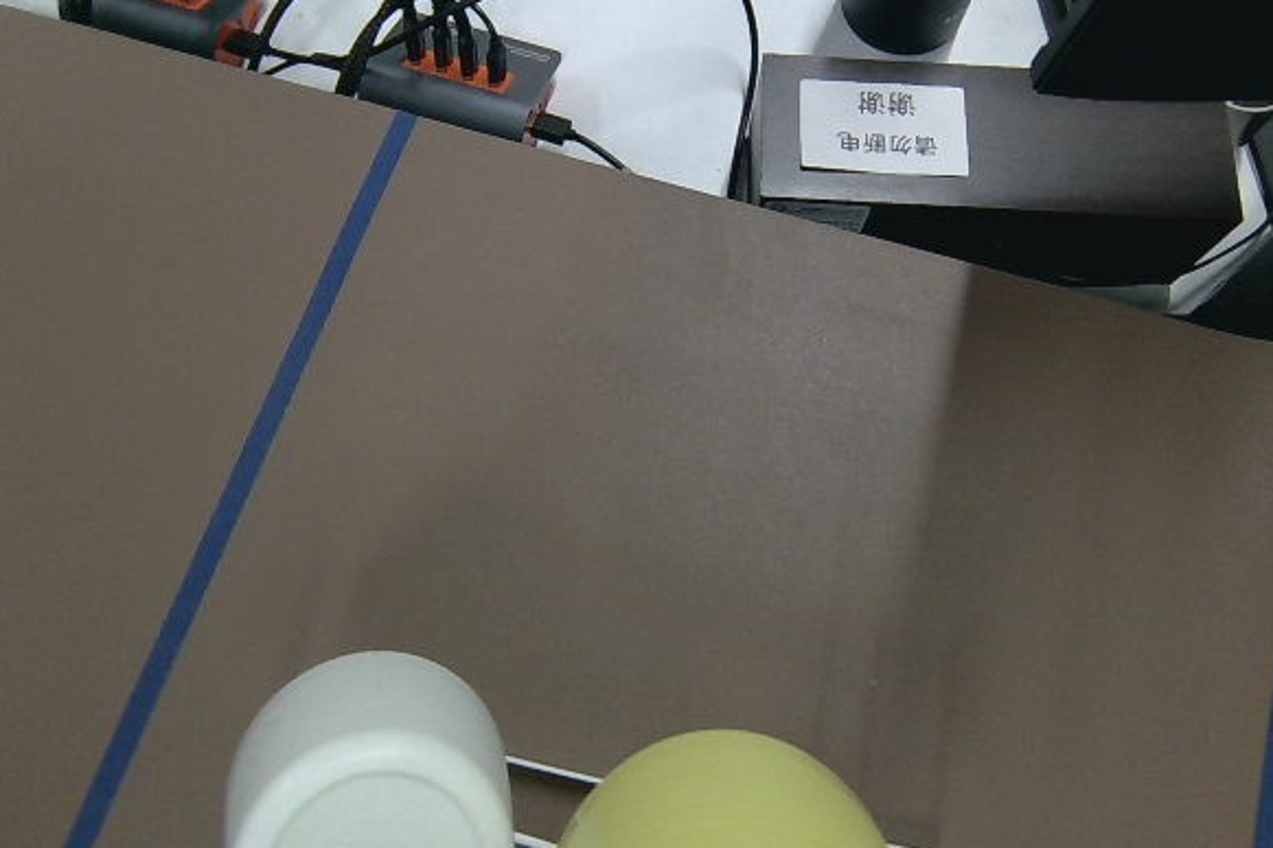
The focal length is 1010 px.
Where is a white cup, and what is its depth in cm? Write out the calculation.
Position in the image: (371, 835)
Opposite edges: (226, 804), (509, 804)
Span in the image = 509 - 226 = 283 px
Physical span ≈ 6.0 cm
Distance = focal length * physical span / span in the image = 1010 * 6.0 / 283 = 21.4 cm
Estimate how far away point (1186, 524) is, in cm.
39.3
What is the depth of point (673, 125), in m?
0.561
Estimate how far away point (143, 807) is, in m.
0.354
